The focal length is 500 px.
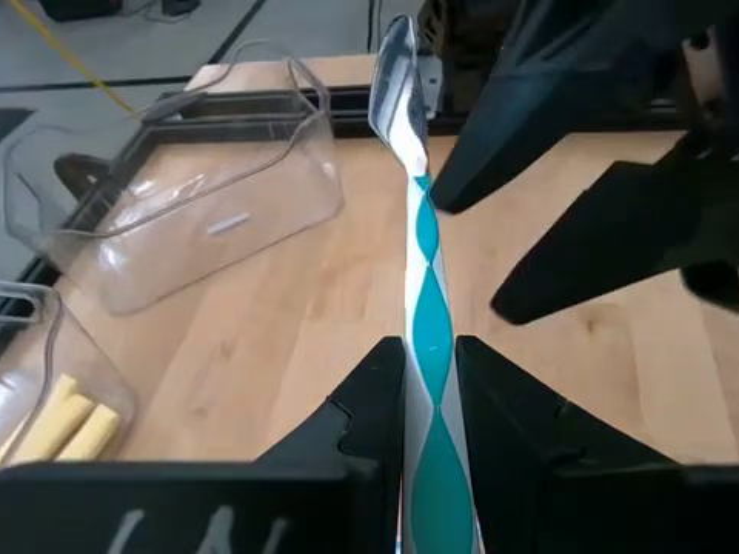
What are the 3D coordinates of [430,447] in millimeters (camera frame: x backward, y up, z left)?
(-86, -30, -11)

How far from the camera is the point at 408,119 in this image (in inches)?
5.07

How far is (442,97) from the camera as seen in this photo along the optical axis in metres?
0.489

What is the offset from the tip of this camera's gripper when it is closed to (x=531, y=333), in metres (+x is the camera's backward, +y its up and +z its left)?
(-0.227, -0.018, -0.097)

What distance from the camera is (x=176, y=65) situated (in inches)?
106.39

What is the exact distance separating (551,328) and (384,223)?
0.552 feet

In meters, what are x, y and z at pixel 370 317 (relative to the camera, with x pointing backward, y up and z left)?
(-0.371, -0.030, -0.001)

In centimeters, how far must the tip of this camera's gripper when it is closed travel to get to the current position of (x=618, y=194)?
7.4

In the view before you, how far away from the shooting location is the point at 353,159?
1.639ft

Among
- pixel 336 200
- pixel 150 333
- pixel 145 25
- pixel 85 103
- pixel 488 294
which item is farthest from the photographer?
pixel 145 25

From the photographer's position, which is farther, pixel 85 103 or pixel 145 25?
pixel 145 25

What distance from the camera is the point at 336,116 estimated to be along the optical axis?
52.1 cm

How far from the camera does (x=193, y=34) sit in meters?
2.931

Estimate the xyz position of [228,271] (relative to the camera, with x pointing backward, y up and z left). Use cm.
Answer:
(-43.2, 0.5, 12.1)

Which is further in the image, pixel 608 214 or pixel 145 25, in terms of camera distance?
pixel 145 25

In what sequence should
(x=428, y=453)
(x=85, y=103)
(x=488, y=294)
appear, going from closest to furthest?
(x=428, y=453)
(x=488, y=294)
(x=85, y=103)

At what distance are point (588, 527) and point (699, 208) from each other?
3.72 inches

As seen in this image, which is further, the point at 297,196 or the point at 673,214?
the point at 297,196

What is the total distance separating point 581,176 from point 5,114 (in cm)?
322.8

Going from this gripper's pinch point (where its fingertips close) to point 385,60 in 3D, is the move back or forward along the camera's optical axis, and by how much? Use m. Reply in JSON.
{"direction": "forward", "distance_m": 0.035}

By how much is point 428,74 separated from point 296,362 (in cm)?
31.7

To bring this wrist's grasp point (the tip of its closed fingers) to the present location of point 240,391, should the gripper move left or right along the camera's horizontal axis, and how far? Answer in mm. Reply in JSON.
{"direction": "left", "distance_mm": 104}

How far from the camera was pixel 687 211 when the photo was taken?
11.6cm

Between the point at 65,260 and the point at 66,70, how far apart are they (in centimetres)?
323.7

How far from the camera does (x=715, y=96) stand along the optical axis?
12.2 cm

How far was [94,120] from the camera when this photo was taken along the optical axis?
2493 millimetres

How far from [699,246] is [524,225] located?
0.290 meters
